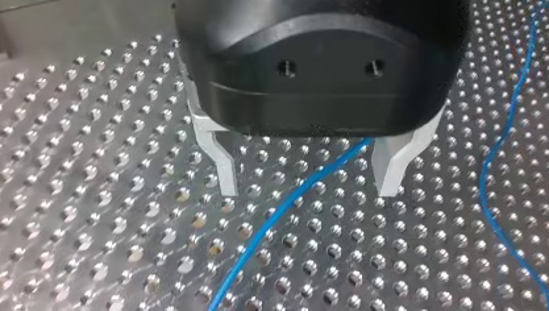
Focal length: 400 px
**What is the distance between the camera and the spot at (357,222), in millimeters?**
259 millimeters

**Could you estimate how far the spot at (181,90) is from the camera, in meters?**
0.29 meters

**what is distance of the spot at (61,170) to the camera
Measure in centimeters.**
24 centimeters

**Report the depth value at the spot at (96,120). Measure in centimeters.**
27 centimeters

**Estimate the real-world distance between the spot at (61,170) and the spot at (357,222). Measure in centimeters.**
19 centimeters

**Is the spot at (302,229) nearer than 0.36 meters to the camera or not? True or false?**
True

